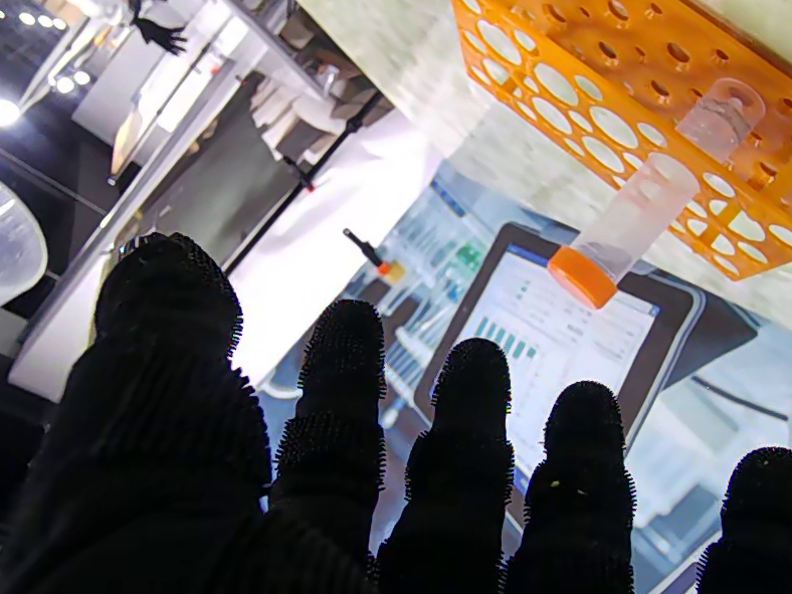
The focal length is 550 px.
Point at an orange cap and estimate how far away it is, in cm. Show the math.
Position in the image: (582, 277)
Edges: (553, 255), (609, 299)
Apparent size = √((609 − 553)² + (299 − 255)²) = 71 px
True size ≈ 3.3 cm
Distance from the camera = focal length × true size / apparent size = 550 × 3.3 / 71 = 25.6 cm
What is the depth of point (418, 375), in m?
0.950
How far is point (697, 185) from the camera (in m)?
0.256
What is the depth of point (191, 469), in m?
0.064
